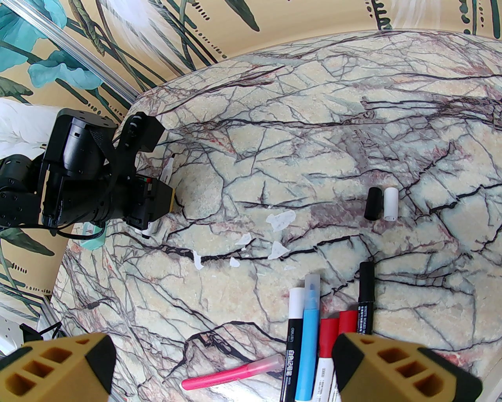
The clustered pens seen at (x=310, y=333) is on the left or the right of the end effector?
right
Identify whether the short black cylindrical plastic cap seen at (x=373, y=203) is left or right of the gripper in the image.
right
How far must you still advance to be level with the short white plastic cap seen at (x=390, y=204) in millimetres? A rough figure will do. Number only.
134
Based on this wrist cam shot, is the short white plastic cap seen at (x=390, y=204) left of where the TCP is now? Reply YES or NO.
NO.
